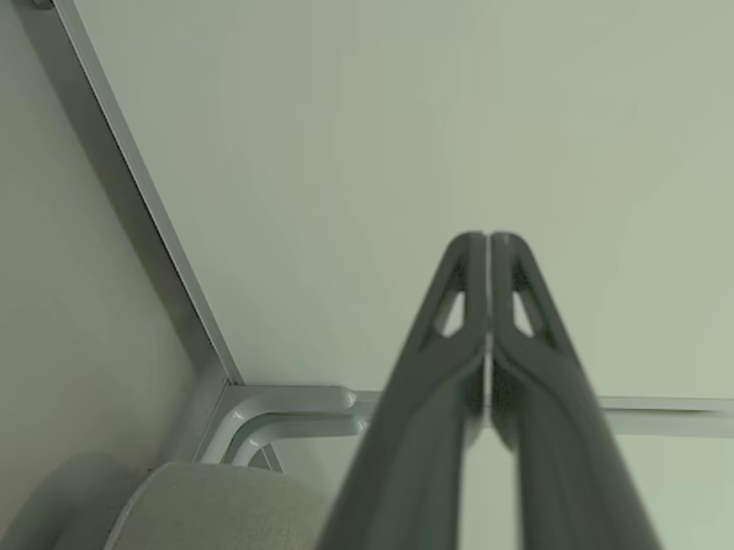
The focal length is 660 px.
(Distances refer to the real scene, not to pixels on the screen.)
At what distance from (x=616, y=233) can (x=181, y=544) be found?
512 millimetres

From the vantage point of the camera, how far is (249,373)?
3.073 ft

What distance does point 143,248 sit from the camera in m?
0.864

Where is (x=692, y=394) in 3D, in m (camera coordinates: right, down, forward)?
(0.418, 0.157, 0.796)

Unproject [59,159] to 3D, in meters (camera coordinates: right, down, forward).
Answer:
(-0.319, -0.124, 0.721)

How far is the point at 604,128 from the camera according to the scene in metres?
0.565

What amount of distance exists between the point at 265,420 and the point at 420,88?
0.570m

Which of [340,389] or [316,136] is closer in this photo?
[316,136]

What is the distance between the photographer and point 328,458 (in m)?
1.040

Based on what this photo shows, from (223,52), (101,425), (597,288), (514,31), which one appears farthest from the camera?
(101,425)

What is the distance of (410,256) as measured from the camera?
728 millimetres

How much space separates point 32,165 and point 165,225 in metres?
0.147

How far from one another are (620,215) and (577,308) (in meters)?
0.143

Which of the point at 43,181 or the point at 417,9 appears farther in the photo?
the point at 43,181

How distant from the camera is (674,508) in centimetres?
96.1

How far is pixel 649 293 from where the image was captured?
27.21 inches

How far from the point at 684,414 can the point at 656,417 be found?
0.121ft

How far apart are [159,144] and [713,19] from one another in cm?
54.4

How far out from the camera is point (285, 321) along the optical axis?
0.847 m

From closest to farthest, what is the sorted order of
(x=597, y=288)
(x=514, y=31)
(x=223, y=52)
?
1. (x=514, y=31)
2. (x=223, y=52)
3. (x=597, y=288)

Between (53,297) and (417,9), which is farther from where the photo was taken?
(53,297)

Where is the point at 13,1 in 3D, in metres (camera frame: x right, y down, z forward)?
(-0.336, -0.263, 0.646)

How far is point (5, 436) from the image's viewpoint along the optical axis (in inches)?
26.54
